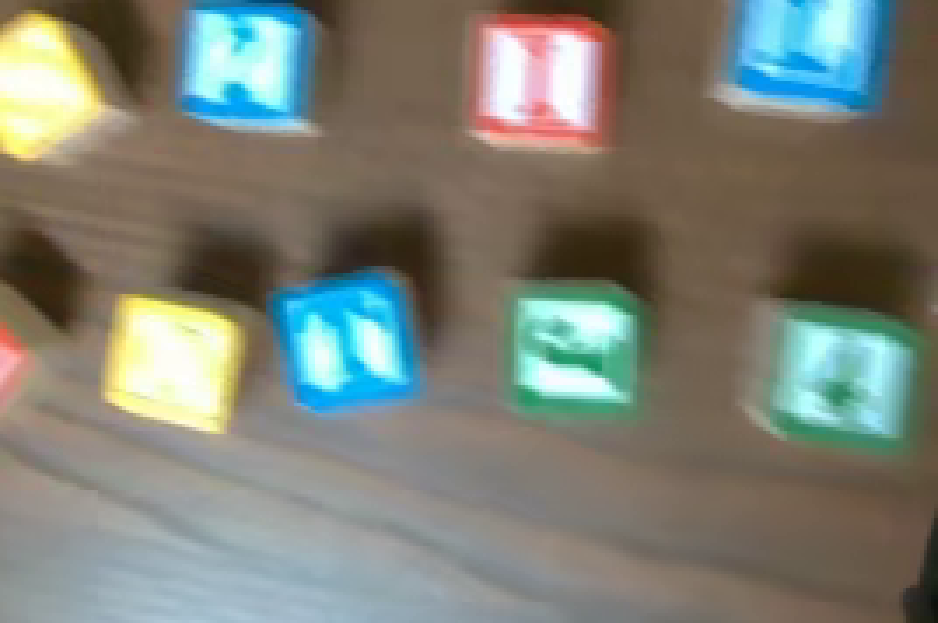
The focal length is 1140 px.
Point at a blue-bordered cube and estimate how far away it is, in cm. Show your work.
Location: (806, 29)
Endpoints: (731, 30), (887, 52)
Apparent span = √((887 − 731)² + (52 − 30)²) = 158 px
True span ≈ 3.5 cm
Distance = focal length × true span / apparent span = 1140 × 3.5 / 158 = 25.3 cm
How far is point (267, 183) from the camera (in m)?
0.32
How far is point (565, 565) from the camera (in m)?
0.31
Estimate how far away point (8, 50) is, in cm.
30.6
